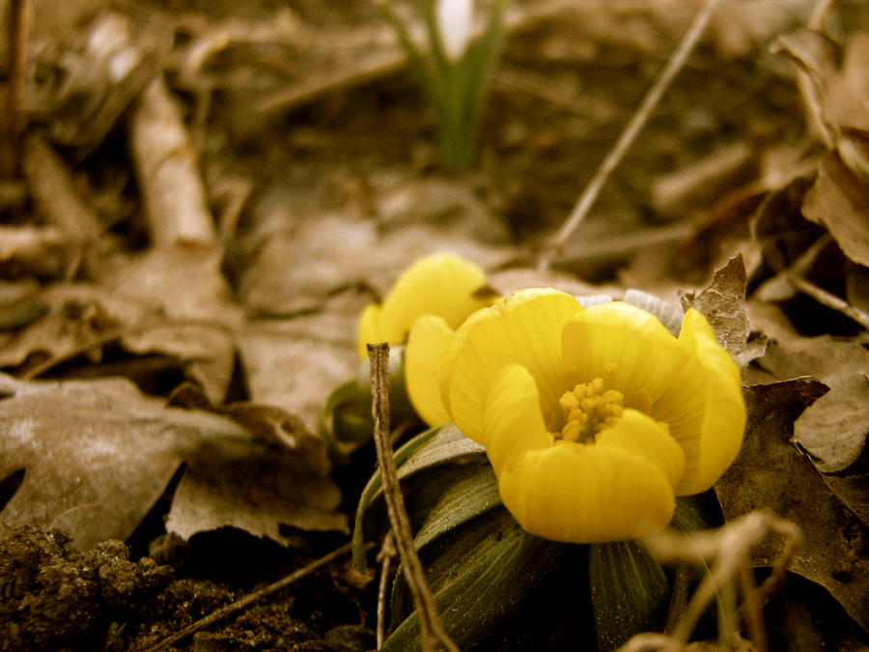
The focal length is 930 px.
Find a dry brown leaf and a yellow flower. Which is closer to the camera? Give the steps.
Dry brown leaf: pixel (358, 244), depth: about 15.8 cm
Yellow flower: pixel (585, 408), depth: about 8.7 cm
Depths: 8.7 < 15.8
Closer: yellow flower
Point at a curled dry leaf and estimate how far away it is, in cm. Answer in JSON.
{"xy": [253, 492], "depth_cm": 10.5}
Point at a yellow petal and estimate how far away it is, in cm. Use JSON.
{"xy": [587, 494], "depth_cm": 7.8}
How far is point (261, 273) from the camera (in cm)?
15.2
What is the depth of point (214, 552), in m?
0.10
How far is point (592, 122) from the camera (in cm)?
18.7
